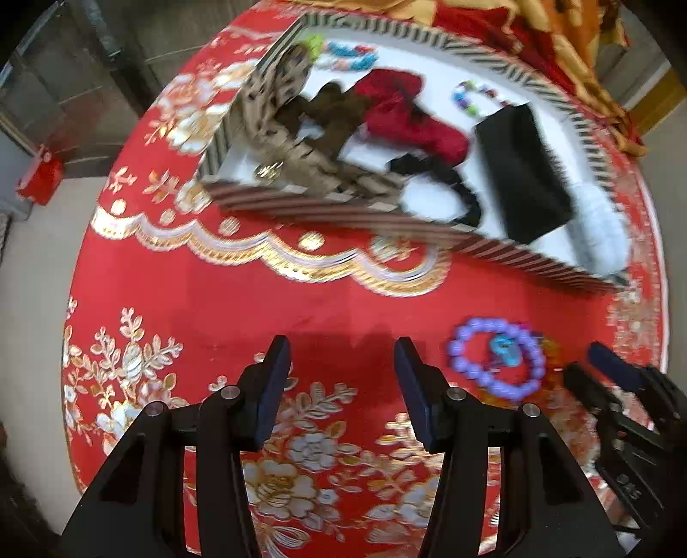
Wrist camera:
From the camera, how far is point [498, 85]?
19.5 centimeters
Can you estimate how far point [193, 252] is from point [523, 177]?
21.4 centimeters
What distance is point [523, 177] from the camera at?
13.0 centimeters
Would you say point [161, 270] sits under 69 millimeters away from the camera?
no
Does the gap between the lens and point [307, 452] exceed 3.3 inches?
yes
